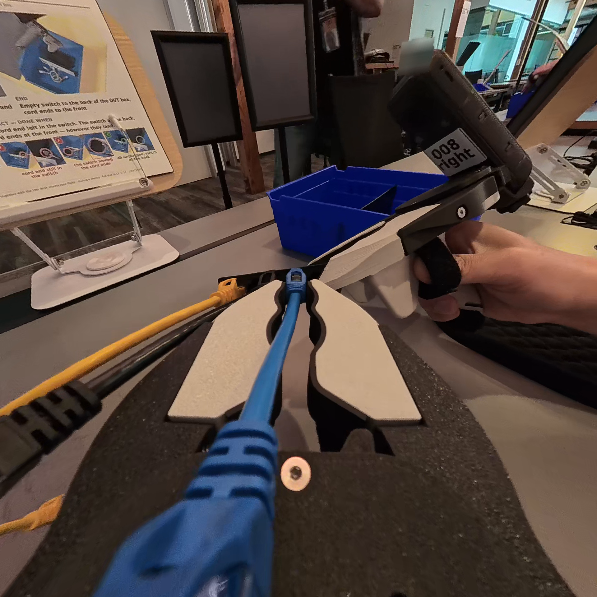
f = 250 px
**Which is the far one, the stand at pixel (163, 124) or the spot at (81, 365)?**
the stand at pixel (163, 124)

**Compared with the empty blue bin at pixel (323, 219), is the black mat at pixel (533, 355) closer to the camera? Return a boolean.**
true

**Which is closer: the spot at (216, 180), the spot at (112, 39)?**
the spot at (112, 39)

**I'd like to know which is nearer the camera: the spot at (565, 517) or the spot at (311, 139).**
the spot at (565, 517)

**From the viewpoint of this shot, is the spot at (504, 120) under 33 in away? Return a boolean.**
false

**how far is the spot at (112, 39) from the stand at pixel (163, 124) in real life
No need to be exact.**
4 in

